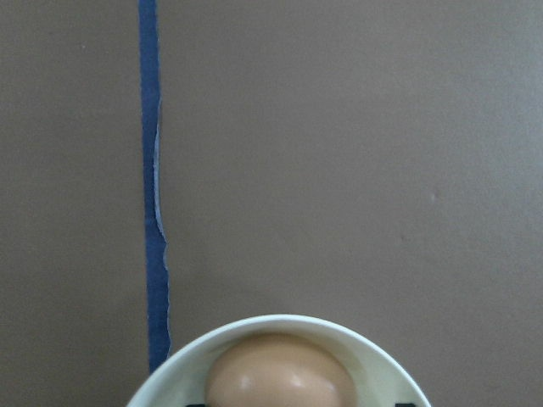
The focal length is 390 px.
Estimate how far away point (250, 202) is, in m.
0.197
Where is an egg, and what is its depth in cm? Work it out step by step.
Position in the image: (270, 369)
Opposite edges: (209, 370), (346, 370)
Size in pixels = 346 - 209 = 137 px
Real size ≈ 5.7 cm
Depth = focal length * real size / size in pixels = 390 * 5.7 / 137 = 16.2 cm
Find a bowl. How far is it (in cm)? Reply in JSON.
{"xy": [383, 383], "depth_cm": 15.8}
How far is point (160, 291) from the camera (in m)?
0.184
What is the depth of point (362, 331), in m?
0.191
